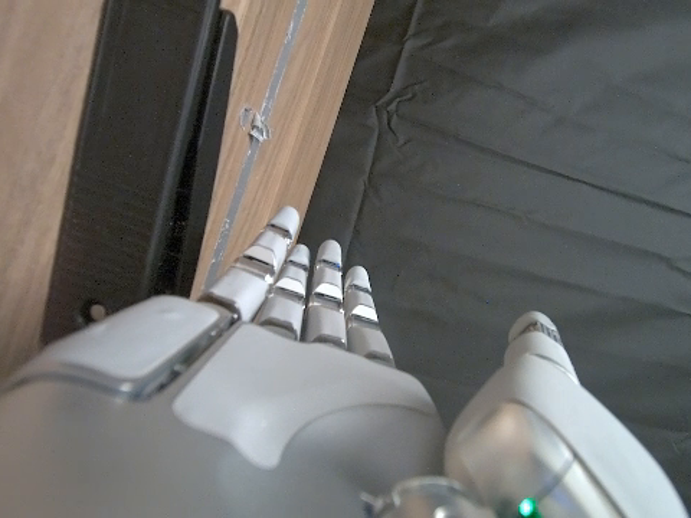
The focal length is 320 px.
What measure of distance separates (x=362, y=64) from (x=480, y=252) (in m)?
0.367

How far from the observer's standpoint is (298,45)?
31.7 cm

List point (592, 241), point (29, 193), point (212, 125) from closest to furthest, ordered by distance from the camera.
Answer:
point (29, 193) < point (212, 125) < point (592, 241)

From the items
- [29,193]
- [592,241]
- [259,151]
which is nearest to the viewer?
[29,193]

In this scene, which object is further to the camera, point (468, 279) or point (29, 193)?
point (468, 279)

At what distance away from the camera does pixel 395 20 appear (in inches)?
22.48

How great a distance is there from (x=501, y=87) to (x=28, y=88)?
24.91 inches

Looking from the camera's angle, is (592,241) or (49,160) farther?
(592,241)

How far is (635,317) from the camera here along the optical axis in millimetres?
534

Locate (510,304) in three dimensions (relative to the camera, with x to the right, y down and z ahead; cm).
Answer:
(29.2, 7.4, 54.0)

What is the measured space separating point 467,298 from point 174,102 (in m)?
0.510

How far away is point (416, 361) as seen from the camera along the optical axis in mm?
540

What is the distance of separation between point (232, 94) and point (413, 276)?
39.4 cm

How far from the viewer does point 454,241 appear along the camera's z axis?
54.7 centimetres

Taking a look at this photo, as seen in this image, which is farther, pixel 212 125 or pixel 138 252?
pixel 212 125

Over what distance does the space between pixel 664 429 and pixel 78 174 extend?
85.3 cm

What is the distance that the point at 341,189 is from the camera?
556 mm

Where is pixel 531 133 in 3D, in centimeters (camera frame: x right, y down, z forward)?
(33.7, -20.9, 55.6)

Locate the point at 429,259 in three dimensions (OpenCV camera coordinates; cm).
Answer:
(14.9, 0.2, 54.6)

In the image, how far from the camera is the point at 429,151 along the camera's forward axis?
555mm

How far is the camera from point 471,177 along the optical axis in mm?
552

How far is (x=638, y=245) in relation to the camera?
0.539 m

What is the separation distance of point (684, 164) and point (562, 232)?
267mm
